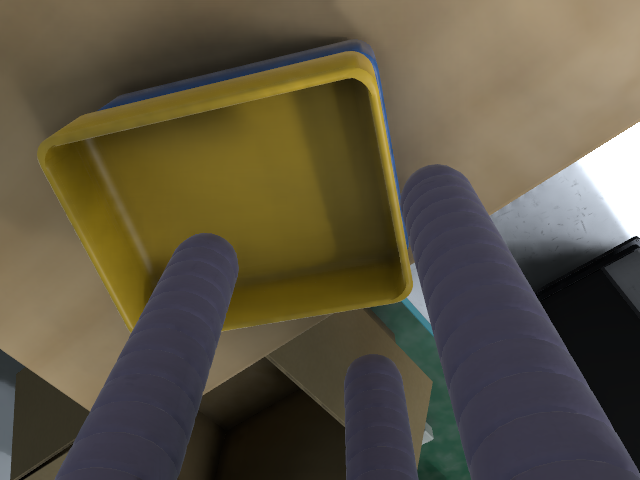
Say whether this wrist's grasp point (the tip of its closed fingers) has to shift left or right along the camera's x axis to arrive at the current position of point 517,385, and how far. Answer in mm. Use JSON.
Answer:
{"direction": "right", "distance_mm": 18}

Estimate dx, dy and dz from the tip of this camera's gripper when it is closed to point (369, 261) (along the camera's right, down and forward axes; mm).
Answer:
(15, 0, 67)

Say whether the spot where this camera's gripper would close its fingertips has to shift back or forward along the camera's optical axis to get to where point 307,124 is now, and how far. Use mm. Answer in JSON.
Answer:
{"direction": "forward", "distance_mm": 41}

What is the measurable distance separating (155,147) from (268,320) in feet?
0.250

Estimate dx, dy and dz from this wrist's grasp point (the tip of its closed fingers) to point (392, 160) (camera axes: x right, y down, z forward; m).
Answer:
(0.022, -0.038, 0.050)

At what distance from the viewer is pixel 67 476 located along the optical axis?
70 millimetres

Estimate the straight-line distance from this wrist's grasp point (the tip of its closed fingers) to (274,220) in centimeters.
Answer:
6.7

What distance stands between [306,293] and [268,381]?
125.0cm

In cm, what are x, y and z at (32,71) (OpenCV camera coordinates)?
(-11.7, -6.8, 20.9)

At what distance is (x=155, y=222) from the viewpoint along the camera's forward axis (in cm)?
20.5

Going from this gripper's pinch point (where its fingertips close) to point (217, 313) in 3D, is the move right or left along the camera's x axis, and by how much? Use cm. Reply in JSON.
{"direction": "left", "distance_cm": 2.6}

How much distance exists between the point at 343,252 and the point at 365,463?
0.102 metres

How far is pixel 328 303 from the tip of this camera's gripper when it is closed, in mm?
53

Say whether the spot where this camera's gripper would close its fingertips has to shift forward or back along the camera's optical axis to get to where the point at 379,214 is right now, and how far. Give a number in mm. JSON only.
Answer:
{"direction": "forward", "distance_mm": 58}

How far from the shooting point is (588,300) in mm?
824

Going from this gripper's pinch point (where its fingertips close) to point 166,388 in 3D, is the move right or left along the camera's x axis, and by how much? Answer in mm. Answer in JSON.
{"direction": "left", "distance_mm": 30}

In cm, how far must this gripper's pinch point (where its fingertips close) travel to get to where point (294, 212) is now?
6.4

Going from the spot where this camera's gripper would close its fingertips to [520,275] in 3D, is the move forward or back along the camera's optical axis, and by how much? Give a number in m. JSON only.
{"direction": "back", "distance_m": 0.060}

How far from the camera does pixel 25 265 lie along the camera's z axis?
25.8 cm

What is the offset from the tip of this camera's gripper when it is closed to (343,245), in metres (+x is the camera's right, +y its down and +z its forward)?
(0.005, -0.007, 0.066)
